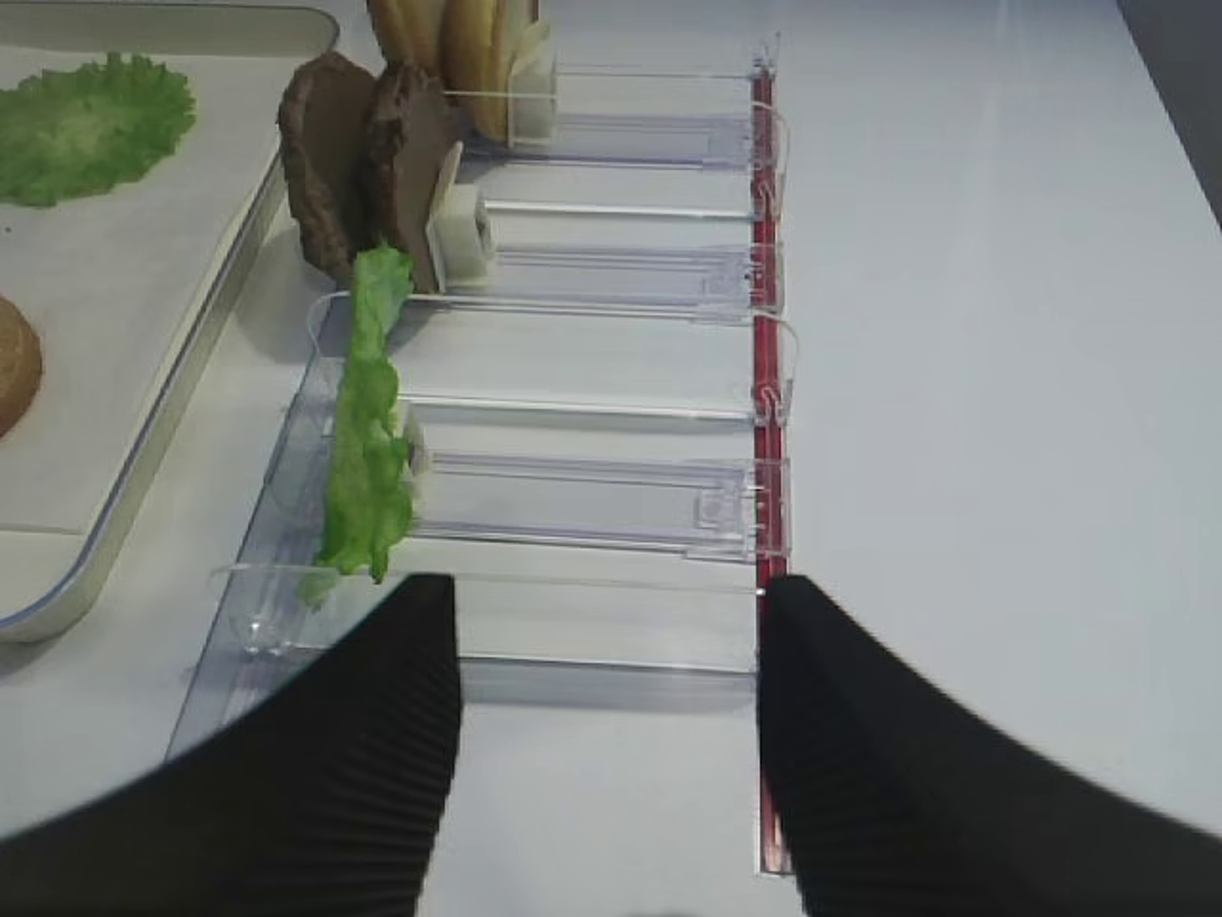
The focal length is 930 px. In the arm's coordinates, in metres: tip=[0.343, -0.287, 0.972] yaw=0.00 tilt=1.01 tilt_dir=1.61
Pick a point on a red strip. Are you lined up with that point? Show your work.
Red strip: at (766, 384)
Where the gripper would land if it went straight down: (646, 888)
Offset right in the image ≈ 0.051 m
Offset up in the image ≈ 0.183 m
Image right, in the arm's axes = (cos(yaw), sin(yaw)) = (cos(0.00), sin(0.00)) = (1.000, 0.000)
Image up, in the arm's axes = (-sin(yaw), cos(yaw)) = (0.000, 1.000)
Move = offset right × image right + offset up × image up = 0.051 × (1.000, 0.000) + 0.183 × (0.000, 1.000) = (0.051, 0.183) m
Goal = tip + move = (0.343, -0.287) + (0.051, 0.183) = (0.394, -0.104) m
Distance to move = √(0.051² + 0.183²) = 0.190 m
Lined up (within 0.02 m)? 0.190 ≥ 0.02, so no
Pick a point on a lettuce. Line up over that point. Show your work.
Lettuce: at (365, 438)
Where the gripper would land if it went straight down: (646, 888)
Offset right in the image ≈ -0.072 m
Offset up in the image ≈ 0.095 m
Image right, in the arm's axes = (cos(yaw), sin(yaw)) = (cos(0.00), sin(0.00)) = (1.000, 0.000)
Image up, in the arm's axes = (-sin(yaw), cos(yaw)) = (0.000, 1.000)
Move = offset right × image right + offset up × image up = -0.072 × (1.000, 0.000) + 0.095 × (0.000, 1.000) = (-0.072, 0.095) m
Goal = tip + move = (0.343, -0.287) + (-0.072, 0.095) = (0.271, -0.192) m
Distance to move = √((-0.072)² + 0.095²) = 0.119 m
Lined up to begin with (within 0.02 m)? 0.119 ≥ 0.02, so no
